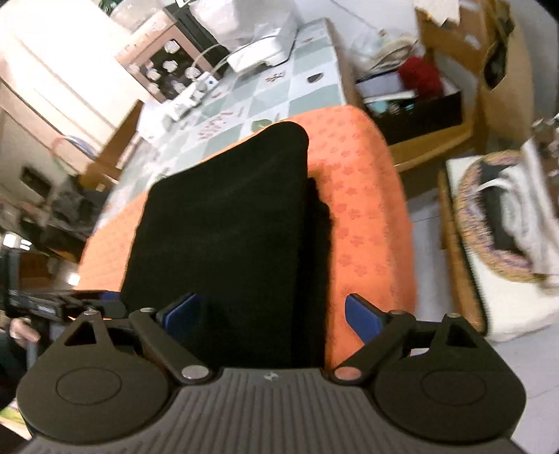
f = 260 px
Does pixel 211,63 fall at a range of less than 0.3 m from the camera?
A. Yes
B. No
B. No
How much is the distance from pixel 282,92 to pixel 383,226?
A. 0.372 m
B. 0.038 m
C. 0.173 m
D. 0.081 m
A. 0.372 m
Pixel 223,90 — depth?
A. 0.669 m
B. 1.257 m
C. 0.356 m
A. 0.669 m
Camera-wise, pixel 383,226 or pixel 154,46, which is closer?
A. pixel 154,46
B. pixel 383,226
B. pixel 383,226
